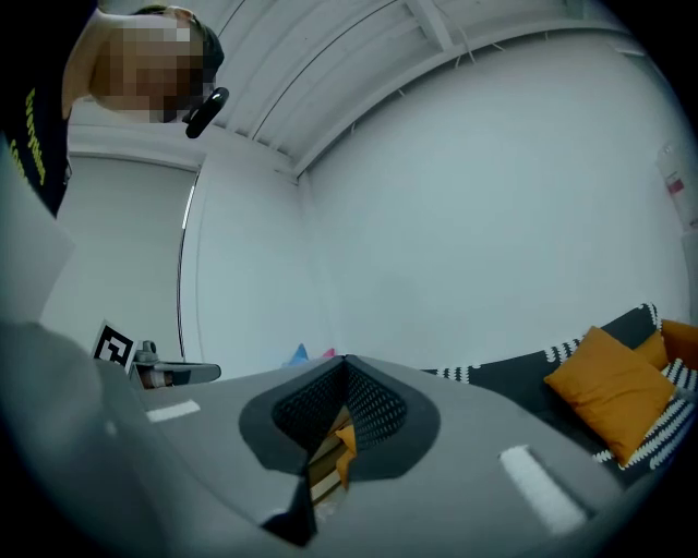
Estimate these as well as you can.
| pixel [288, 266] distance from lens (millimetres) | 1270 |
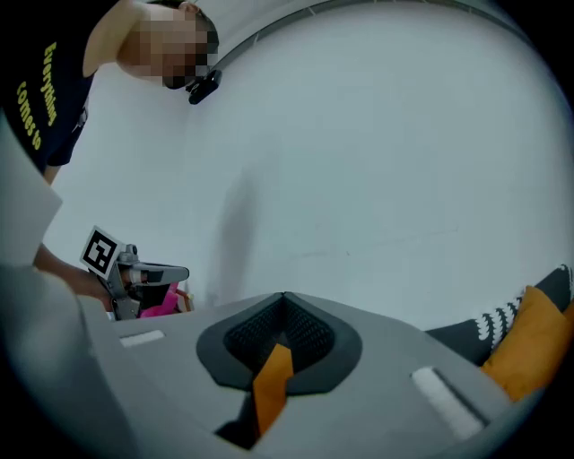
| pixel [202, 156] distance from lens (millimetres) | 733 |
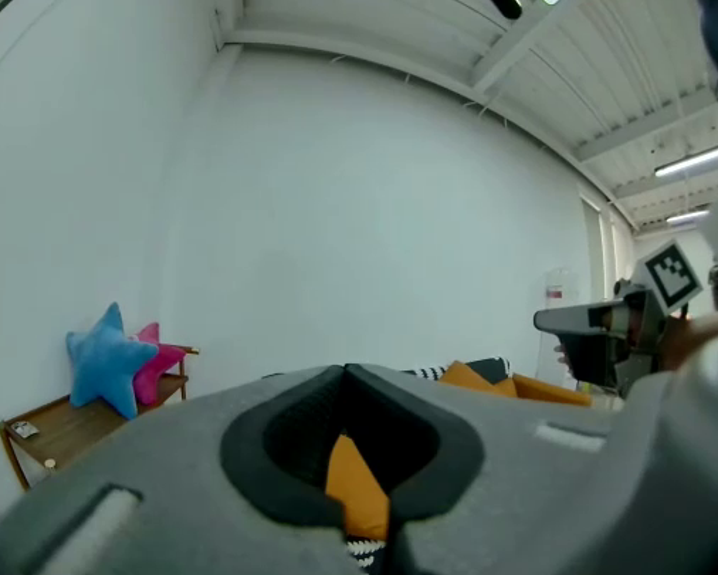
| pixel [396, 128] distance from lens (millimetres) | 1163 |
